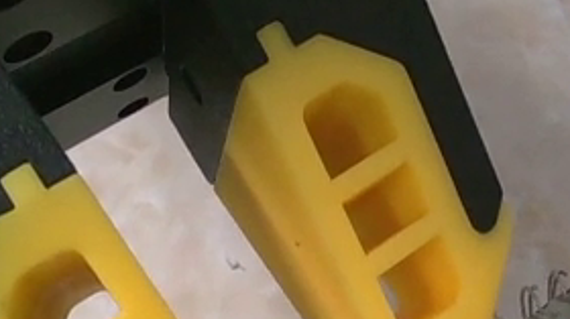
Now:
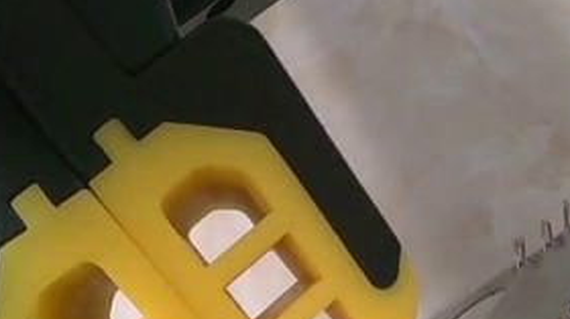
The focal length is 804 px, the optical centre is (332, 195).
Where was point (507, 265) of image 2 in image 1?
out of view
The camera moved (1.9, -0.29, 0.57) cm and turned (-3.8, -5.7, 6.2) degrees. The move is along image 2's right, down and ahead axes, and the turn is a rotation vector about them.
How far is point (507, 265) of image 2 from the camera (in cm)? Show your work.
Match in image 1: out of view, so can't triangulate
Depth ≈ 24.6 cm
